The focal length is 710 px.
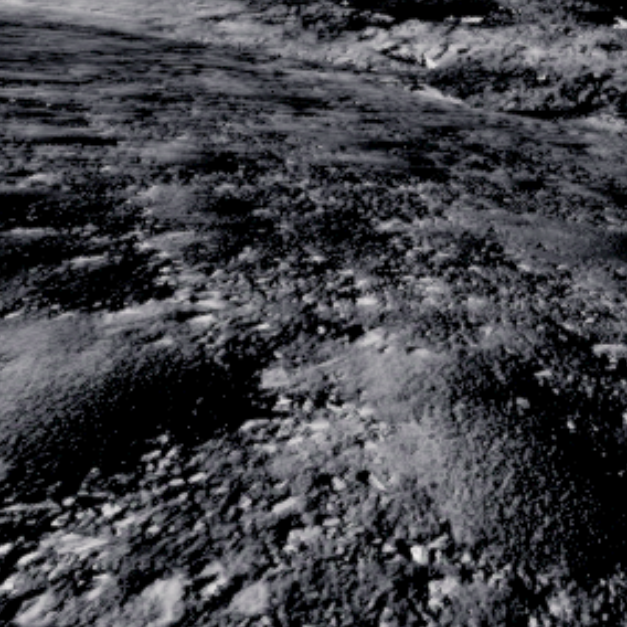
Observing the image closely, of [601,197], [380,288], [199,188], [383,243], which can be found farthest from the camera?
[601,197]

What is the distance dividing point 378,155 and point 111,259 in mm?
4832

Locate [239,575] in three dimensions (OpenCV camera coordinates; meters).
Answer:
(-0.11, 0.42, 1.27)

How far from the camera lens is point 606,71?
29.7 m

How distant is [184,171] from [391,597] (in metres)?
3.95

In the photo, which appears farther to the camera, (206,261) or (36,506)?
(206,261)

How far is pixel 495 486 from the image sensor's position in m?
1.58

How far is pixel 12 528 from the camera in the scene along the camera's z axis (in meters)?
1.33

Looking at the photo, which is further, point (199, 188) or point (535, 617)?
point (199, 188)

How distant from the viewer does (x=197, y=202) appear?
395 cm

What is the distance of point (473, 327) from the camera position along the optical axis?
255cm

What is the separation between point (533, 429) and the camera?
1857 mm

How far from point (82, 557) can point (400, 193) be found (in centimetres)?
423

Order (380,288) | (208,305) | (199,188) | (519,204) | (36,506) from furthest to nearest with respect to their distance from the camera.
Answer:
(519,204), (199,188), (380,288), (208,305), (36,506)

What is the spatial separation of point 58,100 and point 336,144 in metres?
2.79

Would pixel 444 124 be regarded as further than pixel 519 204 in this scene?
Yes

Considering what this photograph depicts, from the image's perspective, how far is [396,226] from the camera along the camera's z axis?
13.3ft

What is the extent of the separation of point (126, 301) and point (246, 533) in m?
1.22

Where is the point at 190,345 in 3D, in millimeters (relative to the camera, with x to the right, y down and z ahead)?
(-333, 78, 2126)

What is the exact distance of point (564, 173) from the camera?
8.13 m

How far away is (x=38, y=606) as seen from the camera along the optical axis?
1.18 metres

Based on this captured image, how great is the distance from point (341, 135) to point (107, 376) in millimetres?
6822

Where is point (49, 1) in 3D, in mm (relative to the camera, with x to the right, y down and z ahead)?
(-9918, -12096, 27817)
